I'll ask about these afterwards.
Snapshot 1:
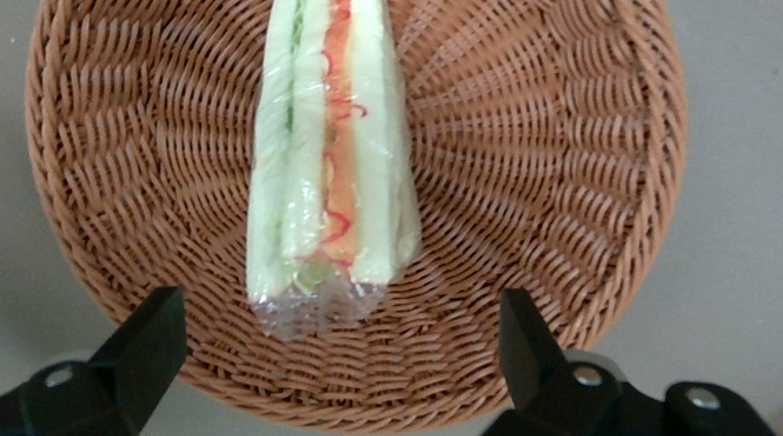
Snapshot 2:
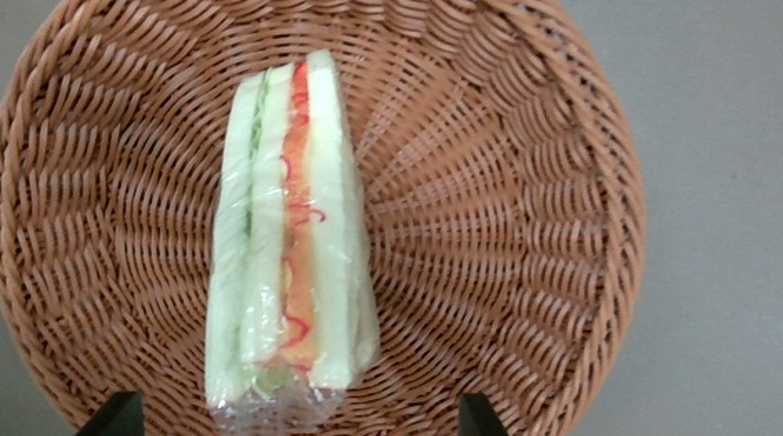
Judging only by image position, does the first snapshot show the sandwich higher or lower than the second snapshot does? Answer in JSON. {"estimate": "higher"}
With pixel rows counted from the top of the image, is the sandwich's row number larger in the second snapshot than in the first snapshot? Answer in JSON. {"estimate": "yes"}
